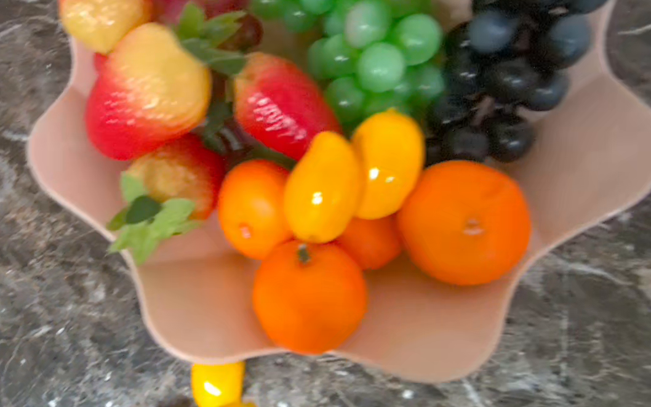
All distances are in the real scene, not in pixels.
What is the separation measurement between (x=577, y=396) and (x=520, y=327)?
0.116ft

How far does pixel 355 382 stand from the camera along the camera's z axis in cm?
21.3

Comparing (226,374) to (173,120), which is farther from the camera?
(226,374)

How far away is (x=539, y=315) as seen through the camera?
225 mm

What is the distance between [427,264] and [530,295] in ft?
0.291

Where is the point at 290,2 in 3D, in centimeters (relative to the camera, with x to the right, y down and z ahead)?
(-1.8, -9.1, 20.1)

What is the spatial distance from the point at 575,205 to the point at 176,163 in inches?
6.00

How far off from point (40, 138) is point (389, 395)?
0.197 m

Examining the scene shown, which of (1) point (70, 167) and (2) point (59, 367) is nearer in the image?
(1) point (70, 167)

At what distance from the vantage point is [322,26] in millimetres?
217

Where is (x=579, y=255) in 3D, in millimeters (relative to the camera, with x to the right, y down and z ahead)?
(120, 24, 231)

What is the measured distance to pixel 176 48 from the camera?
141 millimetres

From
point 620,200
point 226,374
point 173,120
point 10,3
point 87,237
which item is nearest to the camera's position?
point 173,120

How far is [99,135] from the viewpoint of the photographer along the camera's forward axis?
0.151 metres

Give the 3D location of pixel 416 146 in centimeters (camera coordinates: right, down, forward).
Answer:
(3.1, -1.9, 16.2)

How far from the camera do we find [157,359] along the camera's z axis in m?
0.208

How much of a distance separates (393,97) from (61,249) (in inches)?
7.60

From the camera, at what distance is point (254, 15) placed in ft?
0.685

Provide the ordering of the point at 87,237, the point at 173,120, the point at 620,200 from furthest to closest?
the point at 87,237, the point at 620,200, the point at 173,120

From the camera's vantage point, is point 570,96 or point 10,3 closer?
point 570,96

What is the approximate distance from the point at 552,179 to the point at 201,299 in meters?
0.146

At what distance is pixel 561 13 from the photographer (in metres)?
0.170

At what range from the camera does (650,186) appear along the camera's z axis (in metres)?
0.165
